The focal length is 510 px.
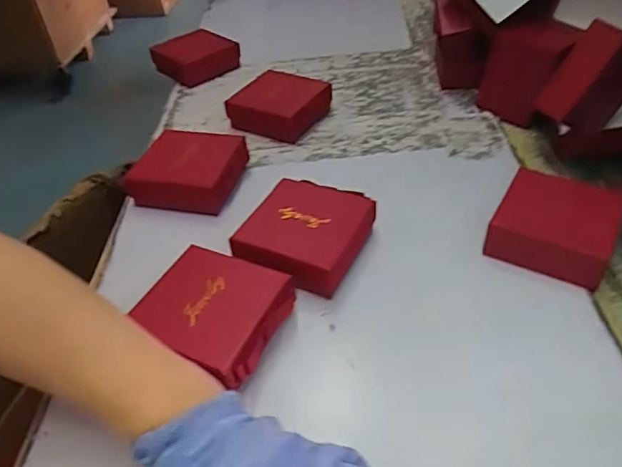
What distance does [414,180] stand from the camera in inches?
20.27

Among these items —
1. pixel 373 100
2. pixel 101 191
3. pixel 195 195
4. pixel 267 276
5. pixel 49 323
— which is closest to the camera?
pixel 49 323

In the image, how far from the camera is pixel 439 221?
50.8 cm

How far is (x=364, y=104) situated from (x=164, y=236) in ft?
0.993

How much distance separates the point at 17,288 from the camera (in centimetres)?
27.8

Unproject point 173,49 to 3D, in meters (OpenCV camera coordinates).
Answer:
(-0.197, -0.263, 0.723)

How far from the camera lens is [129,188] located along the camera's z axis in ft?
1.574

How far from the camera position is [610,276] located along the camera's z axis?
0.388 m

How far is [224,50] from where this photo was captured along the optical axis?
708mm

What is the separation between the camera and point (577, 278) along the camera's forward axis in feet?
1.245

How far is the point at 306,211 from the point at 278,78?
0.290 metres

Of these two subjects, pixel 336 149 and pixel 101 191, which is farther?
pixel 101 191

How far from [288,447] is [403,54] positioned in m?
0.591

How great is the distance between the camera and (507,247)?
39.5 cm

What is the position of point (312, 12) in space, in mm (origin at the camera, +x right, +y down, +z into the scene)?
(3, -436, 999)

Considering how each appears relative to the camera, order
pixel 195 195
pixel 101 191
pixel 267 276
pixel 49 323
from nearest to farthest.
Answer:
1. pixel 49 323
2. pixel 267 276
3. pixel 195 195
4. pixel 101 191

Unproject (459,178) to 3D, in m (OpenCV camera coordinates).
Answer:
(0.148, -0.055, 0.508)

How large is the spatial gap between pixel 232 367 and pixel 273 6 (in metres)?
0.877

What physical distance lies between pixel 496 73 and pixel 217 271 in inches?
14.44

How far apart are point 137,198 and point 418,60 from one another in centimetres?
43.2

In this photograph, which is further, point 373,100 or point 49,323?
point 373,100

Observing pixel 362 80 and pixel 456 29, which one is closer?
pixel 456 29

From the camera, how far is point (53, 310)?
0.921ft
